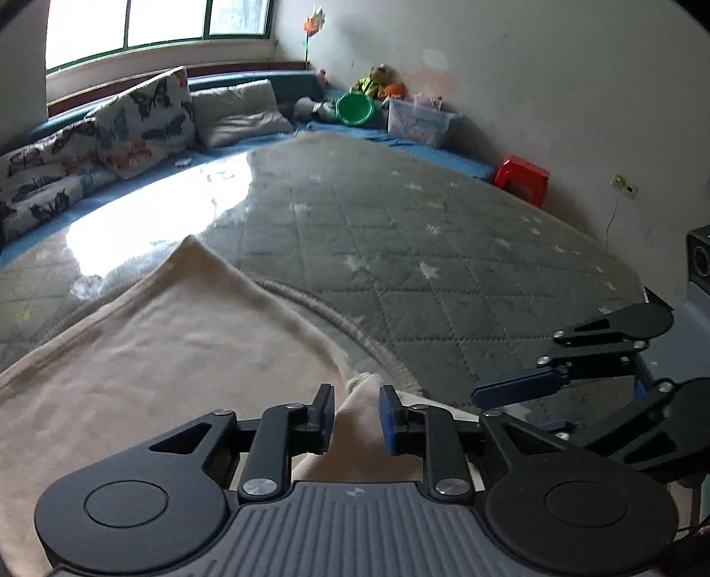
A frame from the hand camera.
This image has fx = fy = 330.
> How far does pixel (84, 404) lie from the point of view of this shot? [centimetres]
Approx. 15.4cm.
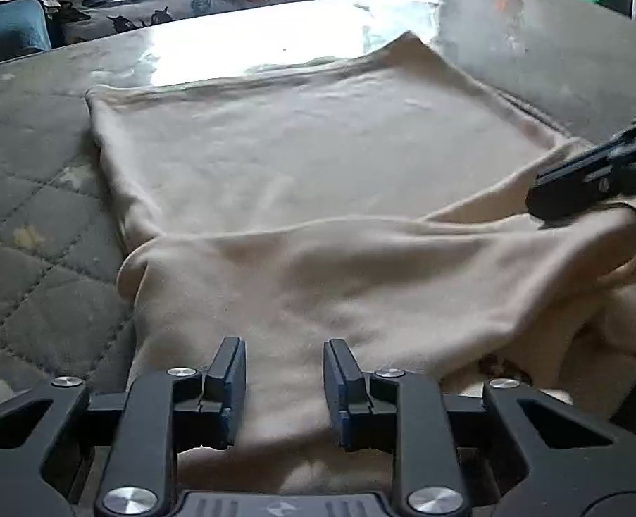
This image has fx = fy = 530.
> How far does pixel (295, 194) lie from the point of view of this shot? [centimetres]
Approx. 28.0cm.
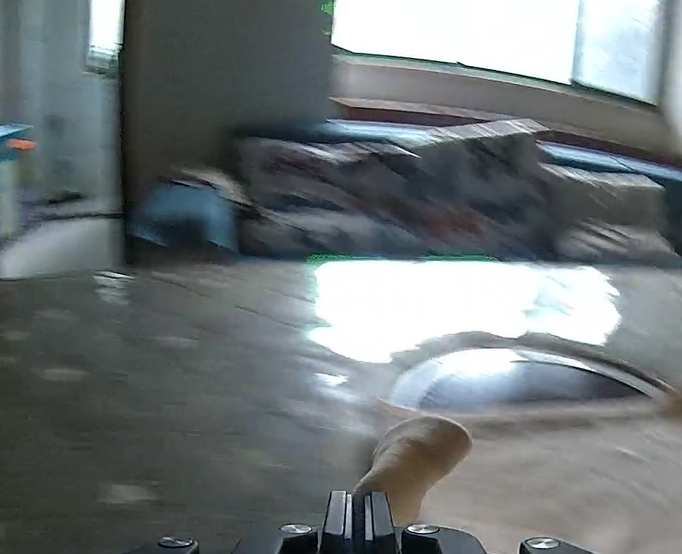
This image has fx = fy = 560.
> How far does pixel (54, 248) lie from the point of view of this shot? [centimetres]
Approx. 293.0cm.
